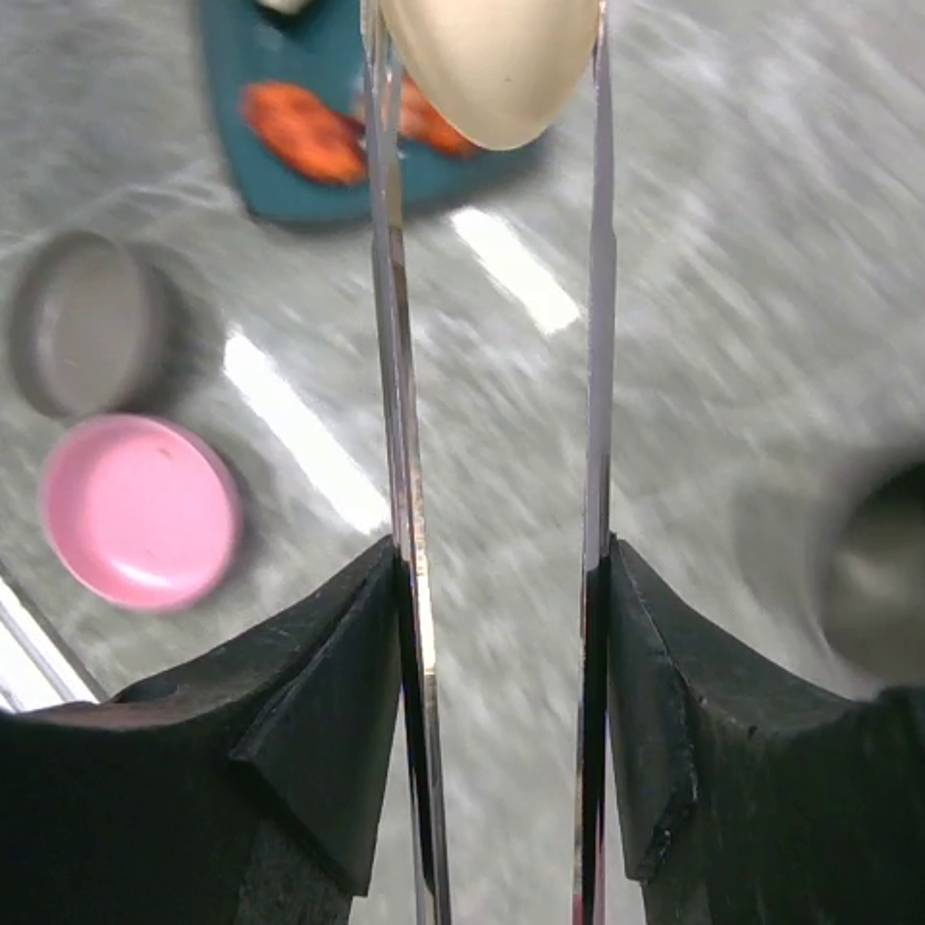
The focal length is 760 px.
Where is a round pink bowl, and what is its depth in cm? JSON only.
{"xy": [141, 511], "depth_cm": 44.7}
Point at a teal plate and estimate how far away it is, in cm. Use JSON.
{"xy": [313, 49], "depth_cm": 43.0}
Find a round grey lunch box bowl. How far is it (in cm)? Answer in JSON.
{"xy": [89, 303], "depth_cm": 45.2}
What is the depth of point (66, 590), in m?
0.462
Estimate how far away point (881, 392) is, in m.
0.411
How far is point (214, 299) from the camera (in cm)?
45.0
